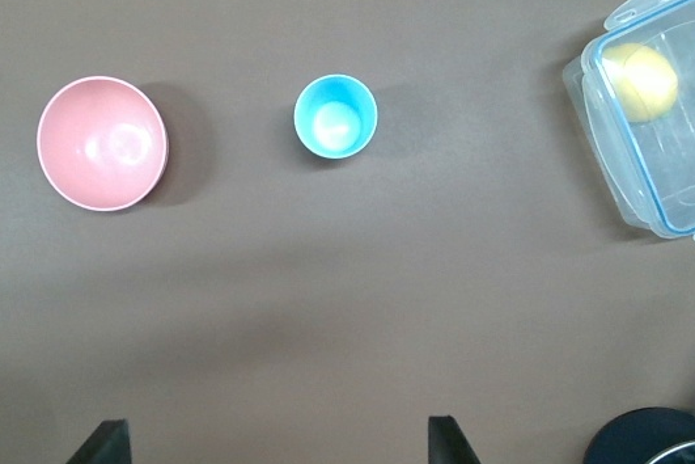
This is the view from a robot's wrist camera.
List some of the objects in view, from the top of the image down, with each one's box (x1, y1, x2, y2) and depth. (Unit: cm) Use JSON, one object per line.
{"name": "yellow ball", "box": [602, 43, 678, 123], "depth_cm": 48.9}
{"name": "light blue cup", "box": [294, 75, 378, 159], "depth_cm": 53.6}
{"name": "pink bowl", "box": [38, 76, 168, 211], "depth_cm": 54.1}

